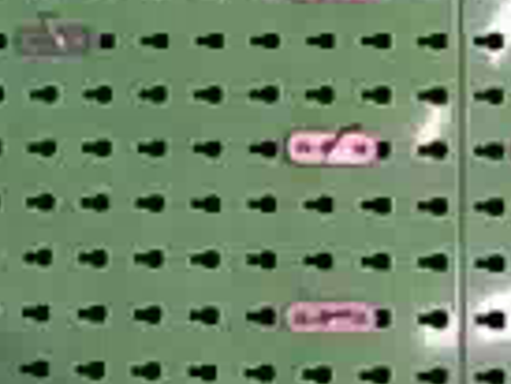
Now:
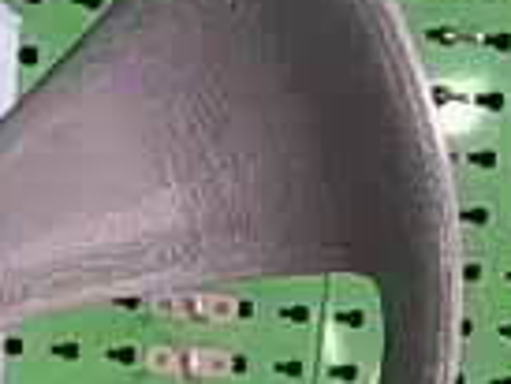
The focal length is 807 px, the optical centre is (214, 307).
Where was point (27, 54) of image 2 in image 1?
out of view
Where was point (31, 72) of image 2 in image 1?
out of view
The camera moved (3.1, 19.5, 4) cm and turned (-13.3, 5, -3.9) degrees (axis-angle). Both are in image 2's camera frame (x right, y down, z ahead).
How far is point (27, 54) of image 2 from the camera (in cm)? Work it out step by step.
Same point in image 1: out of view, so can't triangulate
Estimated depth ≈ 68.3 cm
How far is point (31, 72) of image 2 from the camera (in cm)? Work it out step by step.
Same point in image 1: out of view, so can't triangulate
Estimated depth ≈ 67.3 cm
